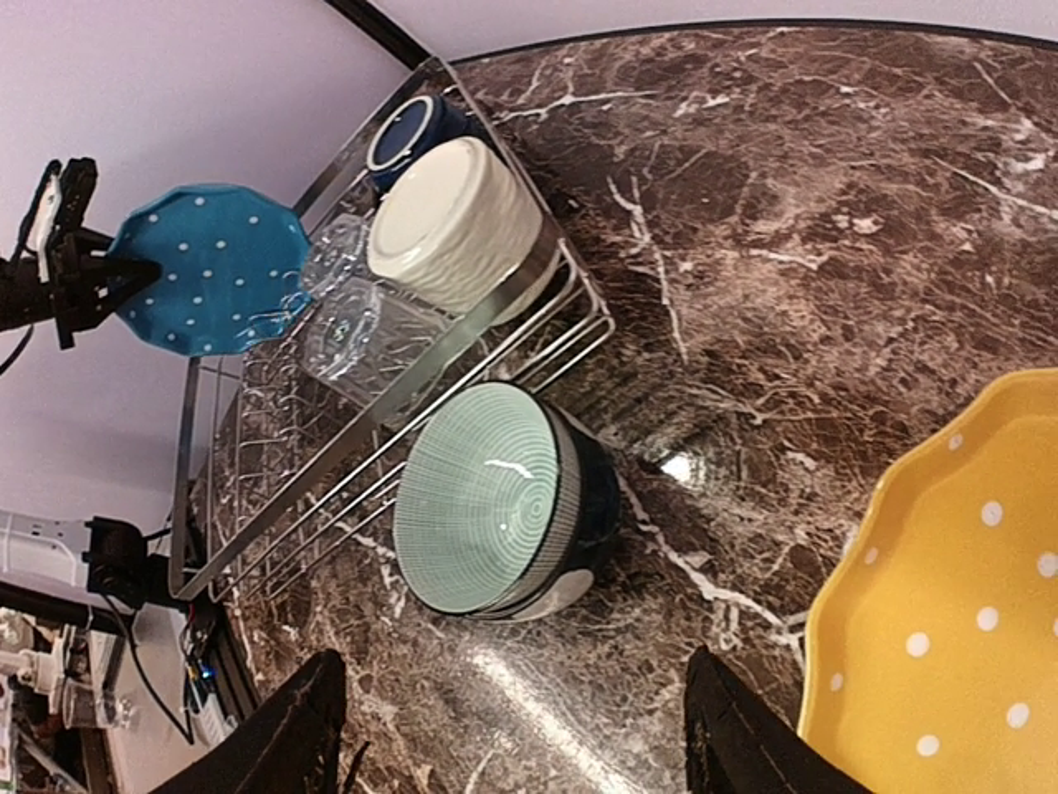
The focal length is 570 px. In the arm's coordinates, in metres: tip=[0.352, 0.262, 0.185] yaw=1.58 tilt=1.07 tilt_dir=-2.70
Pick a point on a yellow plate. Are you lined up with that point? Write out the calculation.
Yellow plate: at (951, 612)
Going straight down, the gripper lands at: (759, 660)
Gap right in the image ≈ 0.082 m
Gap up in the image ≈ 0.004 m
Image right, in the arm's axes = (cos(yaw), sin(yaw)) = (cos(1.58), sin(1.58)) = (-0.009, 1.000)
Image up, in the arm's axes = (-sin(yaw), cos(yaw)) = (-1.000, -0.009)
Move = gap right * image right + gap up * image up = 0.082 * (-0.009, 1.000) + 0.004 * (-1.000, -0.009) = (-0.005, 0.082) m
Goal = tip + move = (0.352, 0.262) + (-0.005, 0.082) = (0.347, 0.344) m
Distance to move = sqrt((-0.005)^2 + 0.082^2) = 0.082 m
Lined up (within 0.02 m)? 0.082 >= 0.02, so no
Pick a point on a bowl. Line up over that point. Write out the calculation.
Bowl: at (496, 505)
Going straight down, the gripper lands at: (759, 660)
Gap right in the image ≈ -0.120 m
Gap up in the image ≈ 0.089 m
Image right, in the arm's axes = (cos(yaw), sin(yaw)) = (cos(1.58), sin(1.58)) = (-0.009, 1.000)
Image up, in the arm's axes = (-sin(yaw), cos(yaw)) = (-1.000, -0.009)
Move = gap right * image right + gap up * image up = -0.120 * (-0.009, 1.000) + 0.089 * (-1.000, -0.009) = (-0.088, -0.121) m
Goal = tip + move = (0.352, 0.262) + (-0.088, -0.121) = (0.264, 0.141) m
Distance to move = sqrt((-0.088)^2 + (-0.121)^2) = 0.150 m
Lined up to begin with (within 0.02 m)? 0.150 >= 0.02, so no
